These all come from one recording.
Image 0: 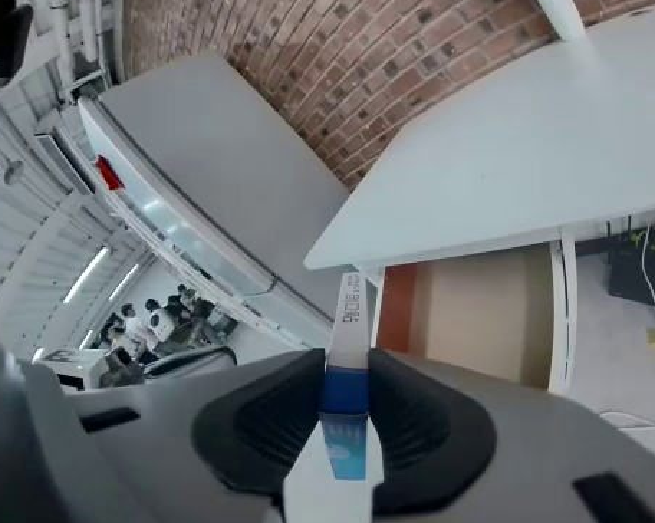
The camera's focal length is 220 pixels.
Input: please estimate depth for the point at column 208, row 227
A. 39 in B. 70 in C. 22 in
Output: C
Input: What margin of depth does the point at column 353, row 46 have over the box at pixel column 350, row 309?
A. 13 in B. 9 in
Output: A
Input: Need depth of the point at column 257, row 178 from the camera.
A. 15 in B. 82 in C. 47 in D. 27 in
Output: D
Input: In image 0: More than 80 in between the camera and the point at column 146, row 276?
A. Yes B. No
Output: A
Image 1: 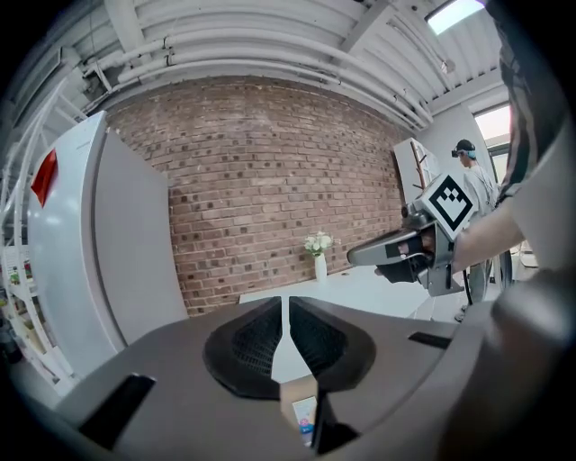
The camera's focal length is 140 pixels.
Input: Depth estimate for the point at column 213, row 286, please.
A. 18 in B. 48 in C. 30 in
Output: C
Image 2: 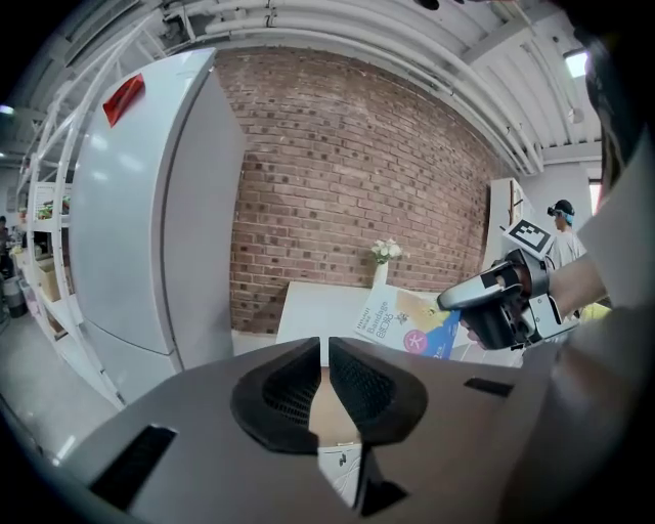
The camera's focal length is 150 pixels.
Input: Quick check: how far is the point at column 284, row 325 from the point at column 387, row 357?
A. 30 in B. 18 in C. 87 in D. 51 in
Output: B
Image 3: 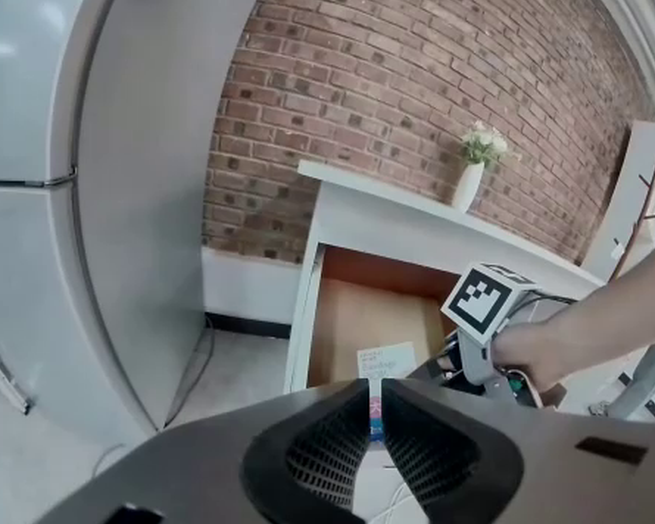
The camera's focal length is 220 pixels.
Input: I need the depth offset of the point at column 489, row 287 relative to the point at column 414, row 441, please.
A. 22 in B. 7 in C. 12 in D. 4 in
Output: D
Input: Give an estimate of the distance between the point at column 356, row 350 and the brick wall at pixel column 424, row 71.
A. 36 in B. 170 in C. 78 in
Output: A
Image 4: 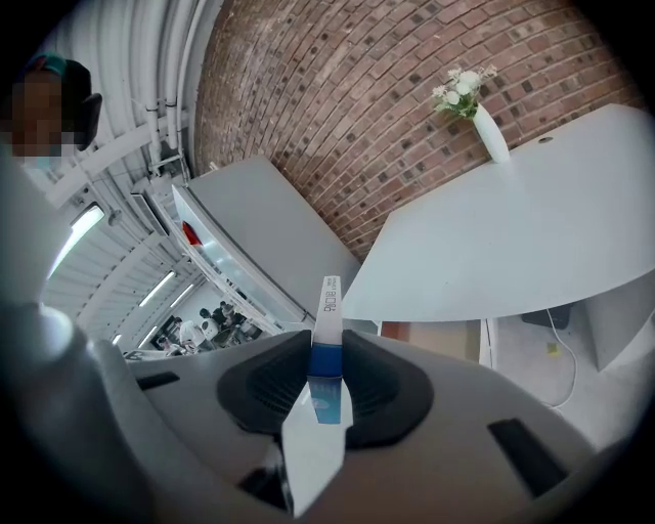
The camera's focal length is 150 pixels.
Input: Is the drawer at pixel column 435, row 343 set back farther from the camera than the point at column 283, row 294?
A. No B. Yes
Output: A
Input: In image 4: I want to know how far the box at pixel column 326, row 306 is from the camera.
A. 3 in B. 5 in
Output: B
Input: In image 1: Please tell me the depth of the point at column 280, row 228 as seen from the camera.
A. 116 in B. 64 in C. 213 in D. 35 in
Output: D
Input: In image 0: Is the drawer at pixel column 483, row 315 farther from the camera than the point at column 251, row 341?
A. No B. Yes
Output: A
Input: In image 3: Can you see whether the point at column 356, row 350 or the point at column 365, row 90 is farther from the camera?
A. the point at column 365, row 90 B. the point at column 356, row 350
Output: A
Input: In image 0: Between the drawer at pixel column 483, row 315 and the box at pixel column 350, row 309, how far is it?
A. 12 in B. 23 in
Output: A
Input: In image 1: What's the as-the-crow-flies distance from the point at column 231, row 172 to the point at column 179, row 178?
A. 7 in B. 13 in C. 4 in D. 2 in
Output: B
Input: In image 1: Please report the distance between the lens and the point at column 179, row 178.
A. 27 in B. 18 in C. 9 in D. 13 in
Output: A
